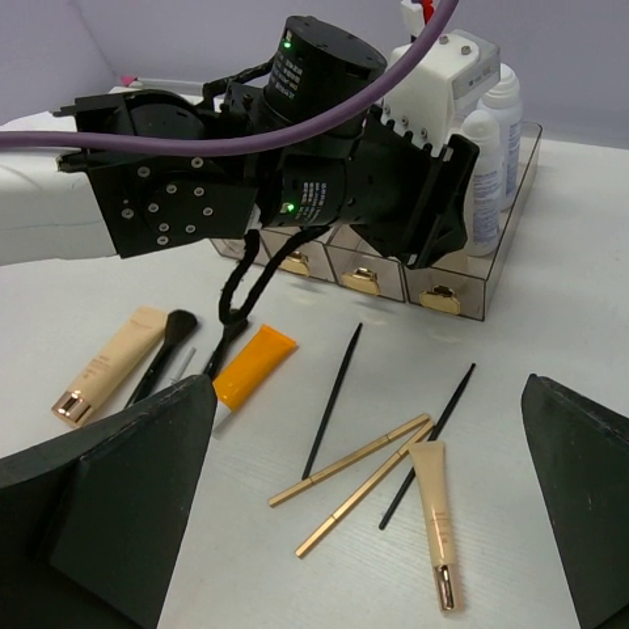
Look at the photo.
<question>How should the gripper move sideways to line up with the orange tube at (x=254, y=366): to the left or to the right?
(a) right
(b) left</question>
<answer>(b) left</answer>
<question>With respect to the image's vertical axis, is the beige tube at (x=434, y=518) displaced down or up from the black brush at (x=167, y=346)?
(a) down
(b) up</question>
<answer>(a) down</answer>
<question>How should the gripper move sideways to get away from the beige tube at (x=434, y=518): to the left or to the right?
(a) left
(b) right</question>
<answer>(a) left</answer>
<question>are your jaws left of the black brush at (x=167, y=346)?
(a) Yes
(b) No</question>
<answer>(b) No</answer>
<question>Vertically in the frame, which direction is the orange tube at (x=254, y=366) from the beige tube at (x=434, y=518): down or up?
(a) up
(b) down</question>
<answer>(a) up</answer>
